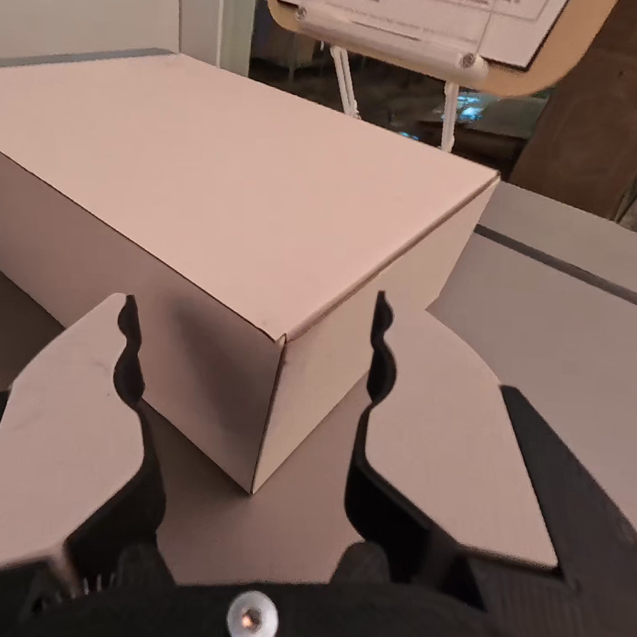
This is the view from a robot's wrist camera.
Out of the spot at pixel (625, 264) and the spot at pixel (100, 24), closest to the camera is the spot at pixel (625, 264).
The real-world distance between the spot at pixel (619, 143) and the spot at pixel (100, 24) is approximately 314.9cm.
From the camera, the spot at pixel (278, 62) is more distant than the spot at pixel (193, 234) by 354.1cm.
